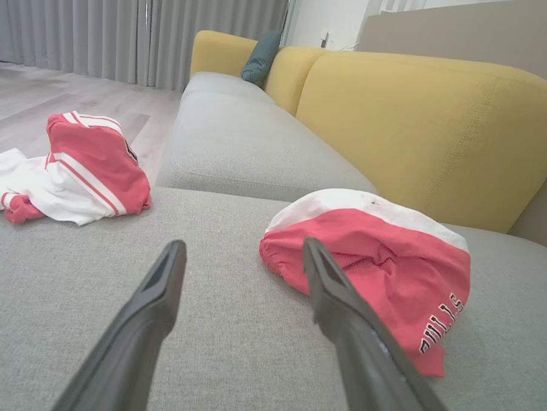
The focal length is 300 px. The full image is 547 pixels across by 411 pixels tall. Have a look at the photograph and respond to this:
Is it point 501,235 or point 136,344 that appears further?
point 501,235

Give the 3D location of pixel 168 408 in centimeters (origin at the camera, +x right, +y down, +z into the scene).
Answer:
(-6.7, 13.1, 17.5)

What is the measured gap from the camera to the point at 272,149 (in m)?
0.783

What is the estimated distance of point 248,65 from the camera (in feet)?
7.944

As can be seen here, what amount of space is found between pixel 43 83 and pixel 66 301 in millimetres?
3142

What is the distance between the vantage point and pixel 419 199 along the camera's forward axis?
2.450ft

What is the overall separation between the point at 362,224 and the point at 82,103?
2.562 metres

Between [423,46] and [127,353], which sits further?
[423,46]

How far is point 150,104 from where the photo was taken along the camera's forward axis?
8.479 ft

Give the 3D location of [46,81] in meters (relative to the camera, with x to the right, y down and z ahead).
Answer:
(-2.107, -1.164, 2.551)

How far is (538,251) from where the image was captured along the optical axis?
0.588 m

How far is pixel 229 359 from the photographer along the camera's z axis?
21.4cm

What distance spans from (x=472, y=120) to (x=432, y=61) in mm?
282

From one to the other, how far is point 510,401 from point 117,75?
399.1cm

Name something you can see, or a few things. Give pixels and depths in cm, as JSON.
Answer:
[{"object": "teal cushion", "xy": [260, 57], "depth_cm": 235.8}]

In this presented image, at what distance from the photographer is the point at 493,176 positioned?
2.300 feet

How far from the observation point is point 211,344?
0.722 ft

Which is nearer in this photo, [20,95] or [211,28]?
[20,95]
